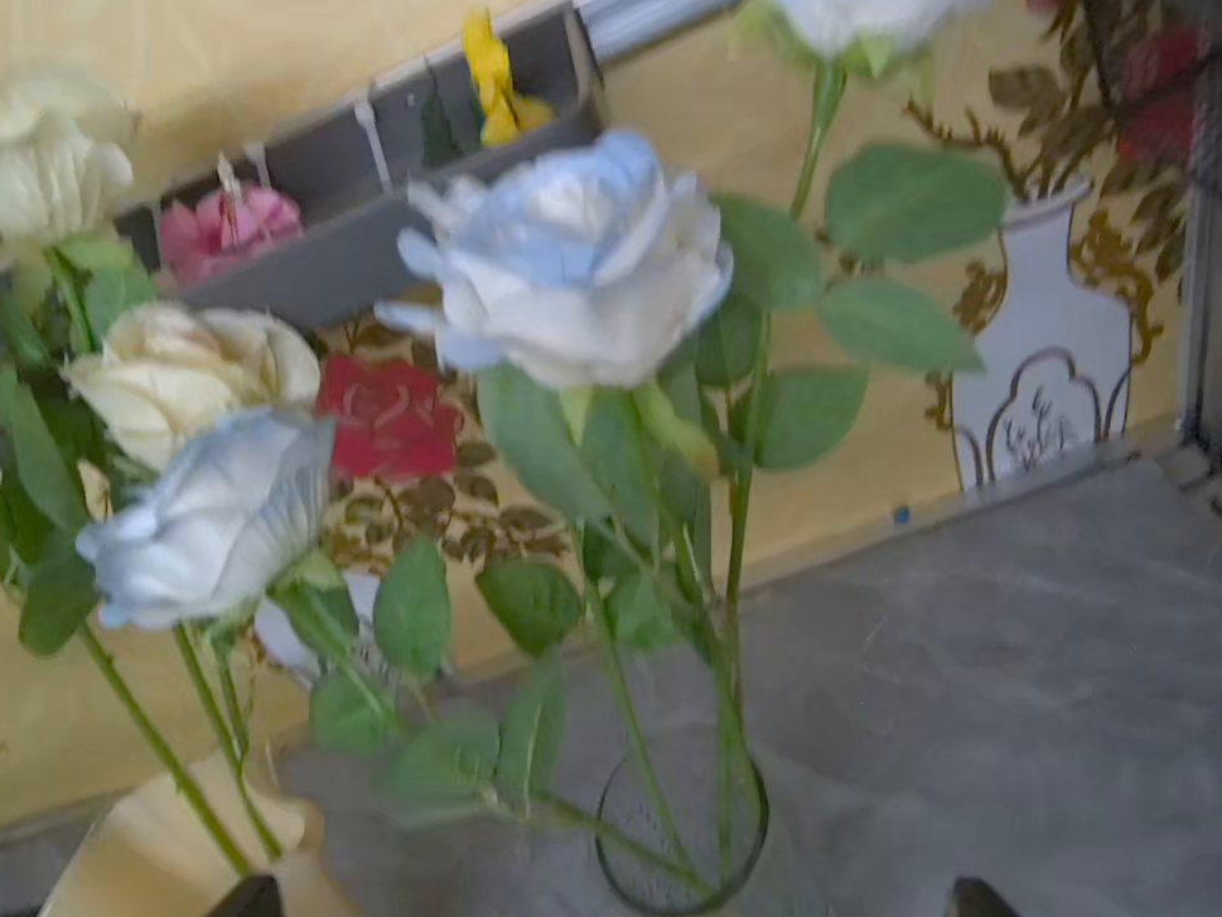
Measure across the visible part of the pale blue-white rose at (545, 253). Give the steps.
True span ≈ 5.3 cm
Edge pixels: (522, 166), (582, 385)
Span in the image = √((582 - 522)² + (385 - 166)²) = 227 px
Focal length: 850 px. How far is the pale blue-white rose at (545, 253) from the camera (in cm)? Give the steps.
Depth = focal length · true span / span in the image = 850 · 5.3 / 227 = 19.8 cm
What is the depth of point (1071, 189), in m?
0.510
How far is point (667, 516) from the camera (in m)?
0.263
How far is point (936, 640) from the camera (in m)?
0.583
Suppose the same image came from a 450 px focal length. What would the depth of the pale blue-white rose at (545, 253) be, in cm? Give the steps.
Depth = focal length · true span / span in the image = 450 · 5.3 / 227 = 10.5 cm
